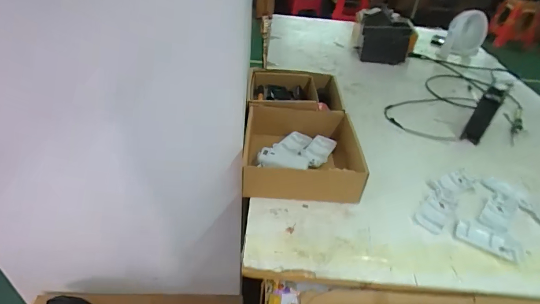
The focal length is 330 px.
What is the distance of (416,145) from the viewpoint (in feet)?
2.33

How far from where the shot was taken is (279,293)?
462 mm

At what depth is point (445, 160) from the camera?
0.67 metres

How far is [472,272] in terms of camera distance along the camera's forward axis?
478 millimetres

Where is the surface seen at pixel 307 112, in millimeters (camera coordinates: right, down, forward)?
(75, -81, 675)

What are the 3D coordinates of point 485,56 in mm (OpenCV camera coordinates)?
(778, -345, 1207)

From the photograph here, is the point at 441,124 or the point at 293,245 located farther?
the point at 441,124

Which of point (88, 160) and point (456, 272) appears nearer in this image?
point (456, 272)

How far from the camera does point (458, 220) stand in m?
0.55

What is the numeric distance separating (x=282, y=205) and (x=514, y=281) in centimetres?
34.6

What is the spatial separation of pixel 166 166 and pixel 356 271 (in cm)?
37.5

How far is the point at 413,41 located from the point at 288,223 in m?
0.85

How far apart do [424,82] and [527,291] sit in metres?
0.66

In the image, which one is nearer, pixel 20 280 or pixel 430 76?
pixel 20 280

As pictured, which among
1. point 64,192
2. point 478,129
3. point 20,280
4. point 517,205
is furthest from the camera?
point 20,280

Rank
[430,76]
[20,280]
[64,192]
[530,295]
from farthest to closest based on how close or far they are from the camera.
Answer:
[430,76]
[20,280]
[64,192]
[530,295]

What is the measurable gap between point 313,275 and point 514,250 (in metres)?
0.32

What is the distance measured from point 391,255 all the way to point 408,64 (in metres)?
0.73

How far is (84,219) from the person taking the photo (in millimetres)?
689

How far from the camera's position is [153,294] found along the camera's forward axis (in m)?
0.84

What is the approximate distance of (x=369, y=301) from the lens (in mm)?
449

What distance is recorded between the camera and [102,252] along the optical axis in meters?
0.74

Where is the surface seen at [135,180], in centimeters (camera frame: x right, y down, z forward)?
(-25.8, 5.6, 64.2)
